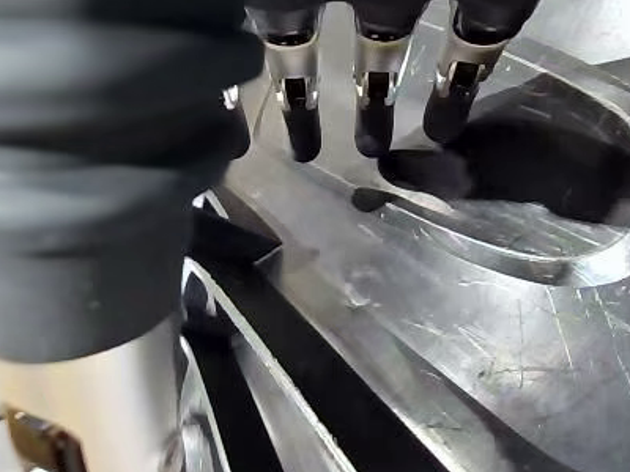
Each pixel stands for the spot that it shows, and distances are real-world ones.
1. Please estimate how far the point at [405, 324] lies from the point at [583, 76].
0.110 meters.
2. Measure how far the point at [148, 194] and the point at [189, 206] are from each other.
0.007 meters.
3. Is the point at [189, 206] more than 0.04 meters from where the picture was taken?
Yes.
